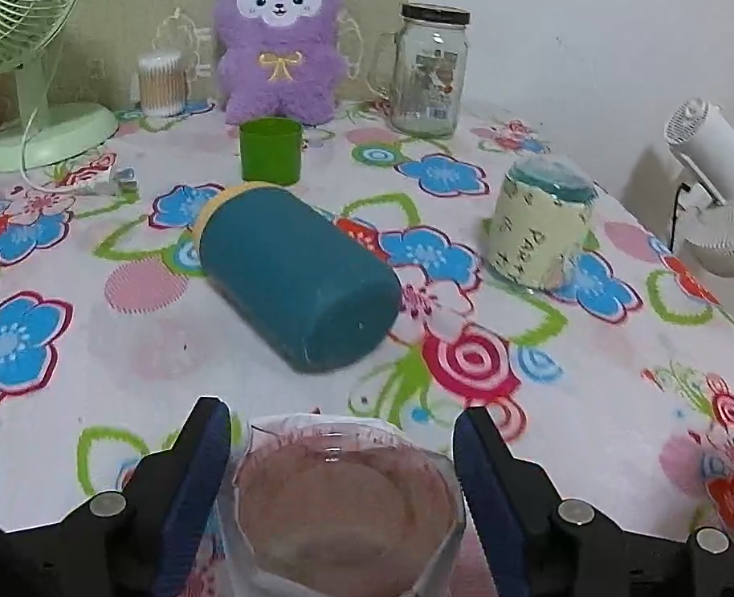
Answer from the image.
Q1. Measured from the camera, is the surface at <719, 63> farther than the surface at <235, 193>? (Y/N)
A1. Y

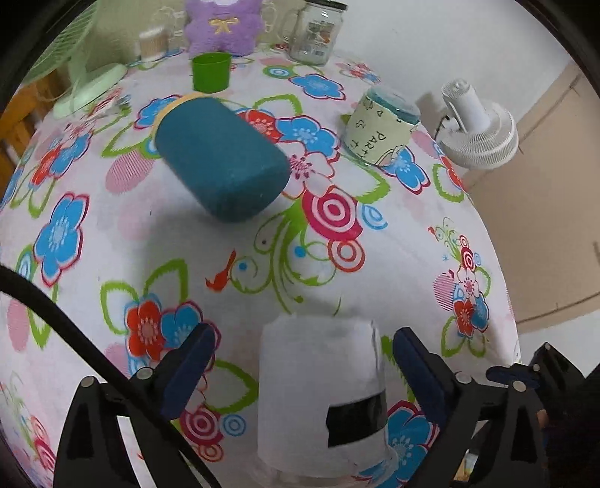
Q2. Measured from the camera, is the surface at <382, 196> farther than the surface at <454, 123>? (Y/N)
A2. N

